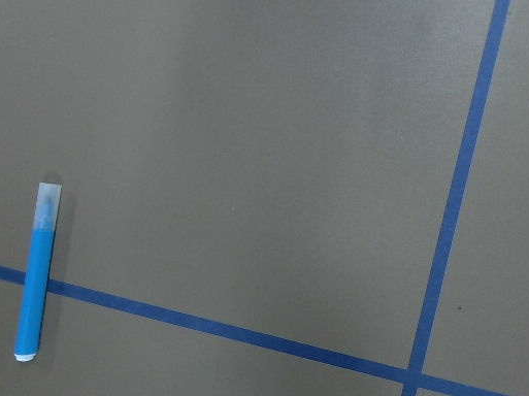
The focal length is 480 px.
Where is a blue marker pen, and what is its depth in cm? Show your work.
Location: (37, 274)
Edges: (24, 361), (50, 184)
Span in the image = √((50 - 24)² + (361 - 184)²) = 179 px
Real span ≈ 13.2 cm
Depth = focal length · real span / span in the image = 480 · 13.2 / 179 = 35.4 cm
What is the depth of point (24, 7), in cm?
37.1
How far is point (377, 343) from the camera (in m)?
0.34
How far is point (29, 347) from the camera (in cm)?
35.0
